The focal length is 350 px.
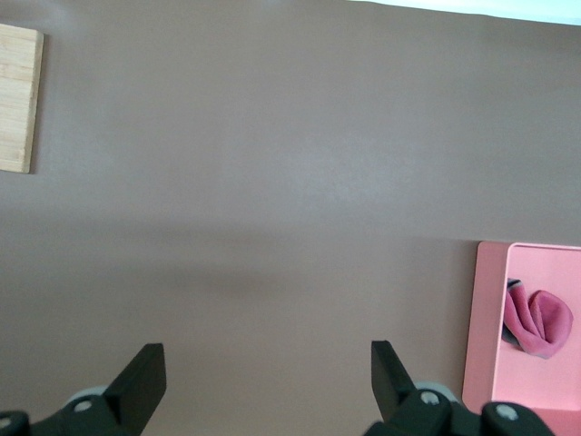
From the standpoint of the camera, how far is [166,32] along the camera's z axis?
1.956ft

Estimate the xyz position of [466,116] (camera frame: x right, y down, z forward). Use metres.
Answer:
(0.302, -0.179, 0.609)

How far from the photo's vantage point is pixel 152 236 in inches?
24.07

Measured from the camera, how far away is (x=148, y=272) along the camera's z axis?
0.614 metres

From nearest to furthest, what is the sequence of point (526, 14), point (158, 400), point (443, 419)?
1. point (443, 419)
2. point (158, 400)
3. point (526, 14)

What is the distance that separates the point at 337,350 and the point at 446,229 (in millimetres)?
288

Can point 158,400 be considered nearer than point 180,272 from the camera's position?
Yes

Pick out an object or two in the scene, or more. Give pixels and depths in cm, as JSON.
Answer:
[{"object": "bin", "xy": [486, 318], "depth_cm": 57.2}, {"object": "cloth", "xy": [538, 323], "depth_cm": 59.8}]

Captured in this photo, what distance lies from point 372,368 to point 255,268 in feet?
1.581

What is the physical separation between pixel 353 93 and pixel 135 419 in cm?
58.4

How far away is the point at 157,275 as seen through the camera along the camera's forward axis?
614 mm

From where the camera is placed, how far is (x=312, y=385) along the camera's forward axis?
626 mm

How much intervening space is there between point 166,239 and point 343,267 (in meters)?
0.313

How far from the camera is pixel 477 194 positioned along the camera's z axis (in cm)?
61.6

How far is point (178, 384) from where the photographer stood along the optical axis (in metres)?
0.622

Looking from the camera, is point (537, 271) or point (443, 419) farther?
point (537, 271)

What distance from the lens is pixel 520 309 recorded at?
1.967 ft

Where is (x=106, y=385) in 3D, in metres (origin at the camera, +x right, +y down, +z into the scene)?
(-0.331, 0.296, 0.620)
